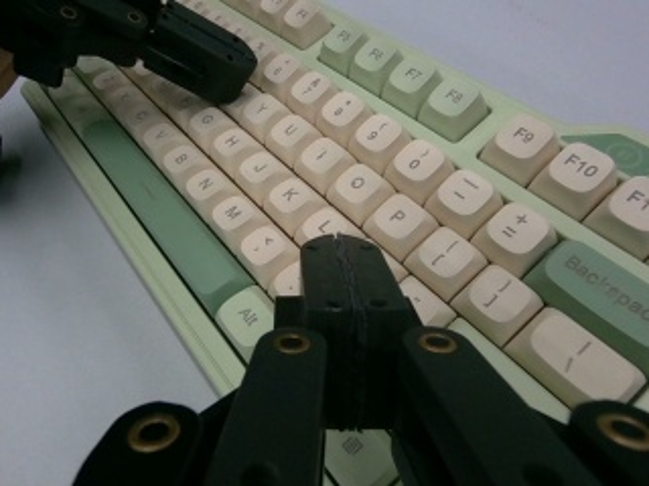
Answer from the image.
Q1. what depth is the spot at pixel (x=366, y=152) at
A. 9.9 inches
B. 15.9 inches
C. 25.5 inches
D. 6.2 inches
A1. D

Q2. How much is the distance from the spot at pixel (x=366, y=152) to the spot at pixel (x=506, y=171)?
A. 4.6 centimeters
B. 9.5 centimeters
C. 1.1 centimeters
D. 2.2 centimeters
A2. A

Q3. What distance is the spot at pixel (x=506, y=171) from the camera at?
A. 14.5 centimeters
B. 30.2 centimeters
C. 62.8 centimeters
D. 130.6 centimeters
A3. A

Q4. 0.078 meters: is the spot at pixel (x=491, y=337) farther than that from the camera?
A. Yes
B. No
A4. A

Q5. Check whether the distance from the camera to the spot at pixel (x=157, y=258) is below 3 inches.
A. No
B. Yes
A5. A

